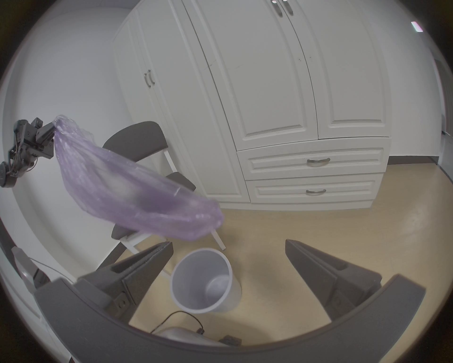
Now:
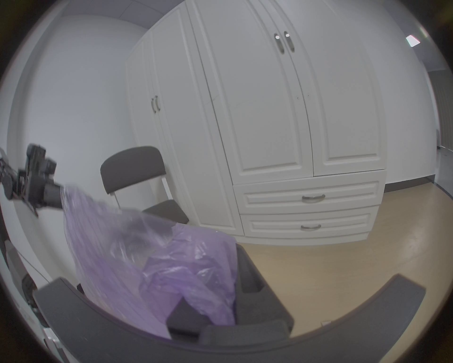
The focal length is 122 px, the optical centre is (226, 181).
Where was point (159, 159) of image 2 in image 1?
[159, 132]
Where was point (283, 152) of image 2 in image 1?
[287, 114]
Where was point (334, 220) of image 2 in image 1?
[338, 185]
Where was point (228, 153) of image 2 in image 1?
[230, 118]
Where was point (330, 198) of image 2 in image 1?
[335, 162]
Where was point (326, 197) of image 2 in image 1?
[331, 160]
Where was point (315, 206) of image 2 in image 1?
[320, 170]
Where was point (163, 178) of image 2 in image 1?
[166, 151]
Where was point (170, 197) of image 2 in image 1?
[174, 170]
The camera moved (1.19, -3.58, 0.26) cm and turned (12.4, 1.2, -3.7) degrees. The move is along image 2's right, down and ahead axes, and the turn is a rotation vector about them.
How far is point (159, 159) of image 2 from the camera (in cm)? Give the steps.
In image 1: (159, 132)
Lens distortion: too large to triangulate
Depth: about 67.1 cm
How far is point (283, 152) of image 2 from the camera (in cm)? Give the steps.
In image 1: (287, 114)
Lens distortion: too large to triangulate
Depth: about 49.4 cm
